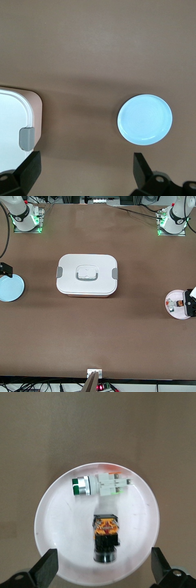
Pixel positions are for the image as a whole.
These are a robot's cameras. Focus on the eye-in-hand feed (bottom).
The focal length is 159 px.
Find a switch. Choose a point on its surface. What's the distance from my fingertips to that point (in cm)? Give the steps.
Where the fingertips would meet: at (105, 551), depth ≈ 16.4 cm
Switch: at (105, 536), depth ≈ 22.4 cm
Forward = object depth − fingertip depth = 22.4 − 16.4 = 6.0 cm
Right of the fingertips ≈ -0.4 cm
Down from the fingertips ≈ 0.0 cm
Distance = √(forward² + right² + down²) = √(6.0² + (-0.4)² + 0.0²) = 6.0 cm
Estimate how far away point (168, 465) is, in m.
0.272
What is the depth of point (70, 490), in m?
0.232
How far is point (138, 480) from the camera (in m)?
0.249
